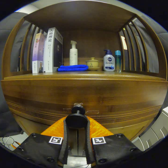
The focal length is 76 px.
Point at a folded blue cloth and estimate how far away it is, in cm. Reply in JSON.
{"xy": [72, 68], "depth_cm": 33.0}
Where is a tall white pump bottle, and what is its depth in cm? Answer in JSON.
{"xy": [73, 54], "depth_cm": 36.1}
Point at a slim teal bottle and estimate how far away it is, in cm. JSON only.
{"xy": [118, 60], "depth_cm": 36.3}
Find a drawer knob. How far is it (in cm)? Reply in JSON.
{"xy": [77, 117], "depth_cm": 11.5}
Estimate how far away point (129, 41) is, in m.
0.283
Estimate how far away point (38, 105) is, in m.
0.165
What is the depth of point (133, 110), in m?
0.142
